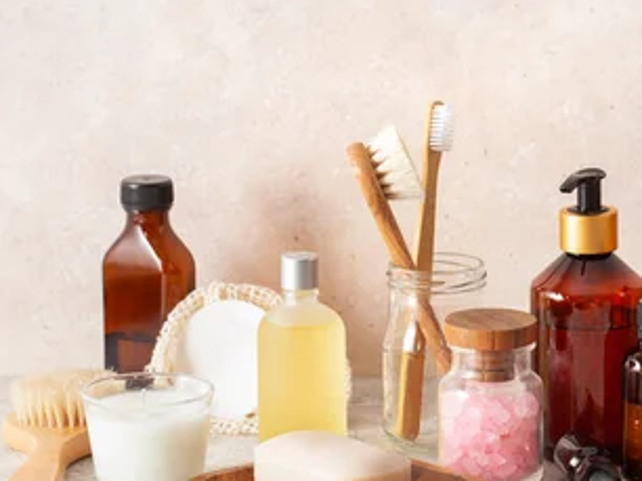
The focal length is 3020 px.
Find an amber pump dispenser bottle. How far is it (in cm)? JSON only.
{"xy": [586, 320], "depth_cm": 166.5}
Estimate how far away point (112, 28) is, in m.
1.815
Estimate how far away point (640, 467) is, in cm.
164.5
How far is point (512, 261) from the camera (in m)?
1.838
